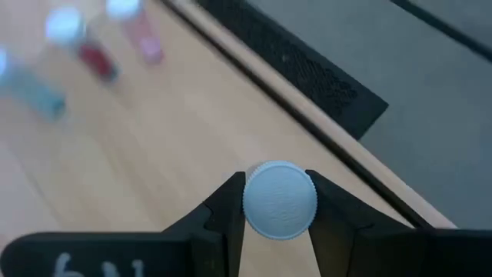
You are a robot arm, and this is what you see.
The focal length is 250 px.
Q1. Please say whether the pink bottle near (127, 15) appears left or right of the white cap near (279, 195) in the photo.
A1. left

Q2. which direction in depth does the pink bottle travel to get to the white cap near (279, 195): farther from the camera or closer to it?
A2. closer

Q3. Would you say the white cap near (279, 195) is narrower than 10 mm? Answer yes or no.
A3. no

